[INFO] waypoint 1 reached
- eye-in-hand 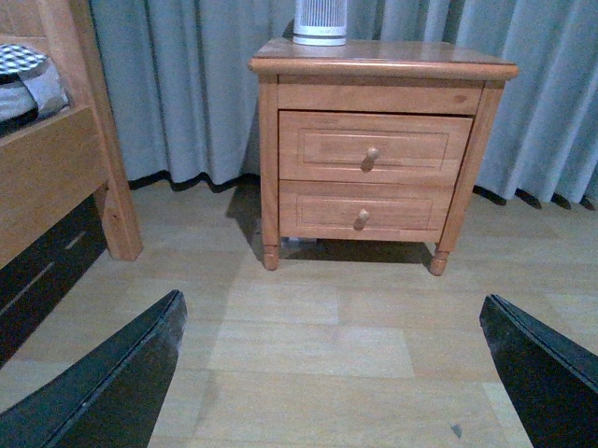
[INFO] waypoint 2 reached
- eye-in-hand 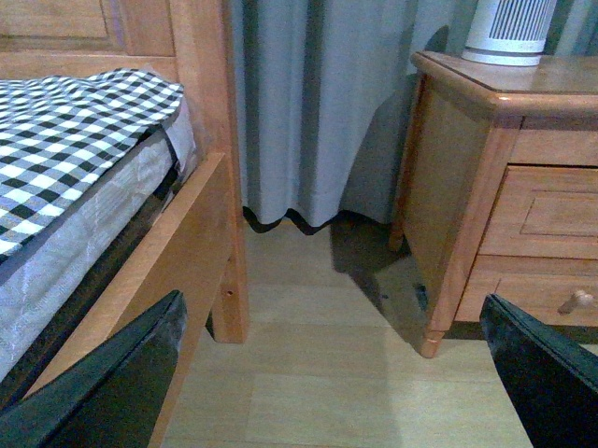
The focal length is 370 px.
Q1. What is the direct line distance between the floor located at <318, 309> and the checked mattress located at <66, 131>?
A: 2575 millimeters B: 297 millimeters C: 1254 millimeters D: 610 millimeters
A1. D: 610 millimeters

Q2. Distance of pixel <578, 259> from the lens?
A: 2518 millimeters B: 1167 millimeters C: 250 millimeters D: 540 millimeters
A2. D: 540 millimeters

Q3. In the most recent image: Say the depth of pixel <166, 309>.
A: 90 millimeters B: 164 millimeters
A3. A: 90 millimeters

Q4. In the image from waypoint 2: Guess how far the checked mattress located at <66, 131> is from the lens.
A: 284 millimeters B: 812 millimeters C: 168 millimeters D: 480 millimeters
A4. A: 284 millimeters

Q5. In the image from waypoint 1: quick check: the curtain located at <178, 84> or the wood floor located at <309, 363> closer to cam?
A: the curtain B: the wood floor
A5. B: the wood floor

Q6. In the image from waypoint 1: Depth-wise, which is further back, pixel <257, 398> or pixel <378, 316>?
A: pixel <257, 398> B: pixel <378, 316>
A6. B: pixel <378, 316>

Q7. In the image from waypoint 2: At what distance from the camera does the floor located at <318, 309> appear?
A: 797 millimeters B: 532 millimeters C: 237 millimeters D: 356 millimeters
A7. A: 797 millimeters

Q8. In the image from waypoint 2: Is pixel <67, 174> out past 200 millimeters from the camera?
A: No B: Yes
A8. B: Yes

